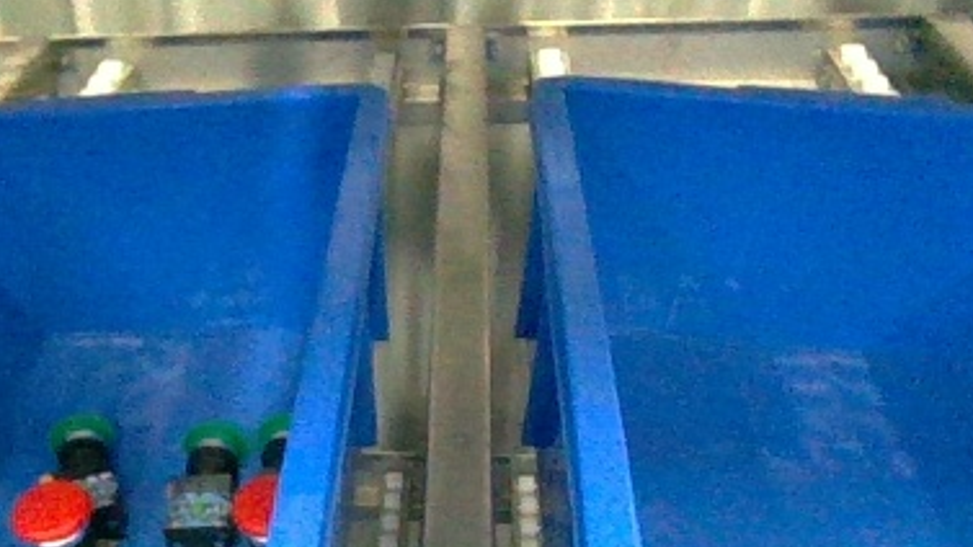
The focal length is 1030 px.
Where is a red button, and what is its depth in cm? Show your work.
Position in the image: (55, 512)
Edge pixels: (14, 513), (94, 513)
Size in pixels = 94 - 14 = 80 px
Real size ~ 4.0 cm
Depth = focal length * real size / size in pixels = 1030 * 4.0 / 80 = 51.5 cm
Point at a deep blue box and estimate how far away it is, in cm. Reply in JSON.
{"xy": [852, 334], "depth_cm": 68.2}
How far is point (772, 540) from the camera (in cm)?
56.8
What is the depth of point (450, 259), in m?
0.578
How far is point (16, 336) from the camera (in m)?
0.737
